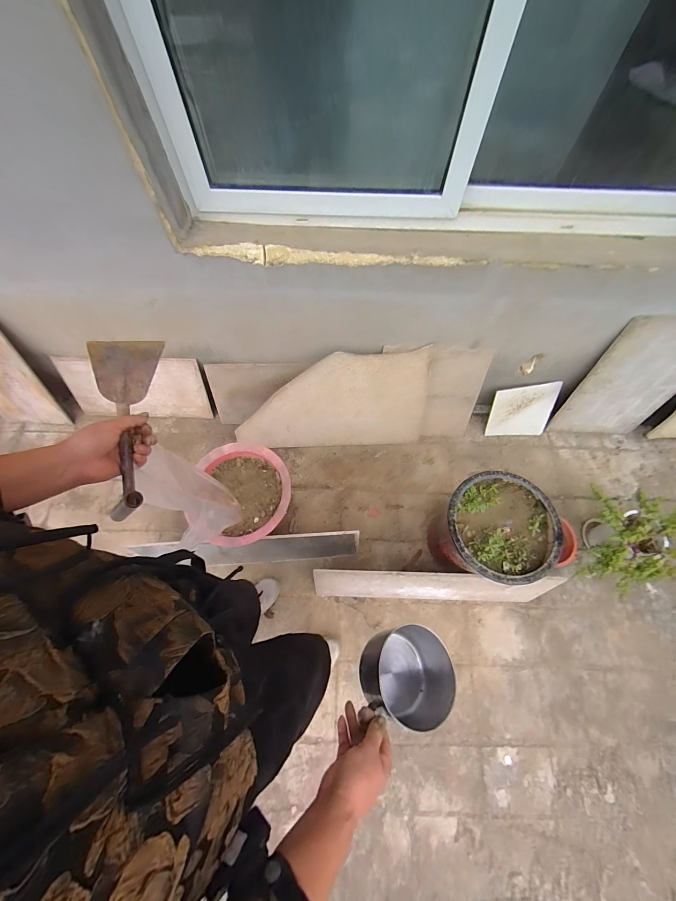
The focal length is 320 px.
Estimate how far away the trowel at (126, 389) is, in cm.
46.2
